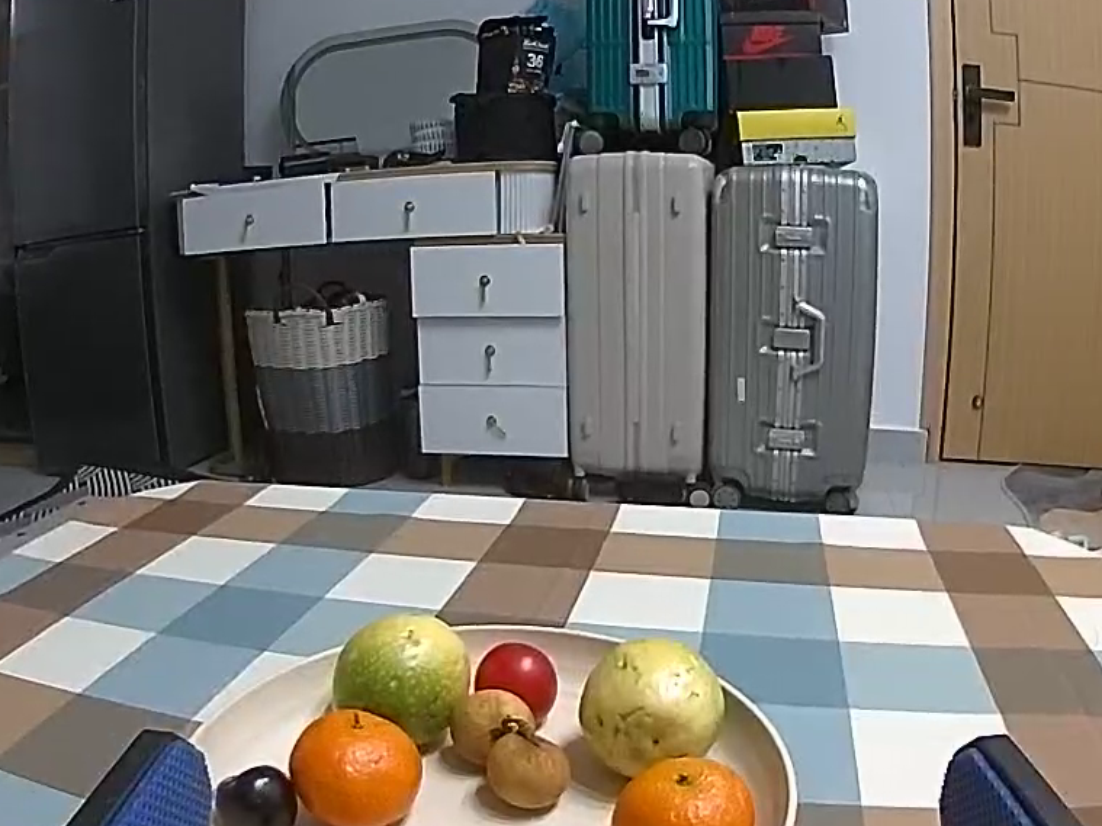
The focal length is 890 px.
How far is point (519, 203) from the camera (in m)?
1.848
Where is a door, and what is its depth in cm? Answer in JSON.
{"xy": [1073, 102], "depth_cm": 189.8}
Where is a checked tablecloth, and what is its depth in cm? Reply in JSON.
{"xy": [826, 653], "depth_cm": 39.3}
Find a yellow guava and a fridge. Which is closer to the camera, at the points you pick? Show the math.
Yellow guava: at (652, 704), depth ≈ 27.5 cm
Fridge: at (122, 203), depth ≈ 193.9 cm
Comparison: 27.5 < 193.9
Closer: yellow guava
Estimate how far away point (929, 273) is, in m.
2.132
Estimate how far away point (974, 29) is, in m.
1.899
